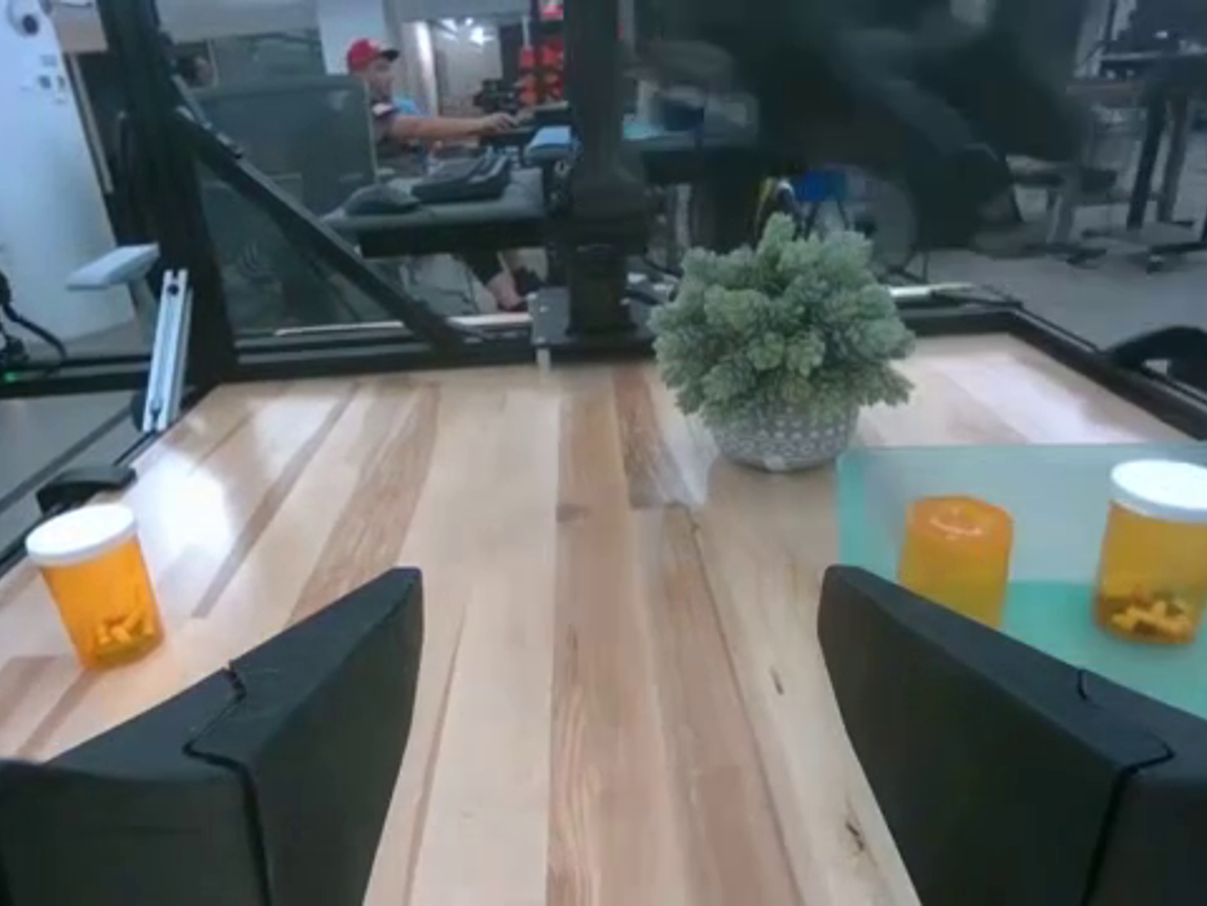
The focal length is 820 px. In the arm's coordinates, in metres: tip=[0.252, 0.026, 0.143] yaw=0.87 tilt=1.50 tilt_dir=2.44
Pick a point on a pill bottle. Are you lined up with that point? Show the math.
Pill bottle: pixel (1178, 504)
Where the gripper would land if lowered vertically: below the picture
Gap right in the picture ≈ 0.235 m
Gap up in the picture ≈ 0.190 m
Picture right, in the arm's axes = (cos(yaw), sin(yaw)) = (cos(0.87), sin(0.87)) = (0.645, 0.764)
Picture up, in the arm's axes = (-sin(yaw), cos(yaw)) = (-0.764, 0.645)
Move = gap right · picture right + gap up · picture up = 0.235 · (0.645, 0.764) + 0.190 · (-0.764, 0.645) = (0.006, 0.302) m
New position = tip + move = (0.252, 0.026) + (0.006, 0.302) = (0.258, 0.328) m
Length of the move = √(0.006² + 0.302²) = 0.302 m
Lined up (within 0.02 m)? 0.302 ≥ 0.02, so no
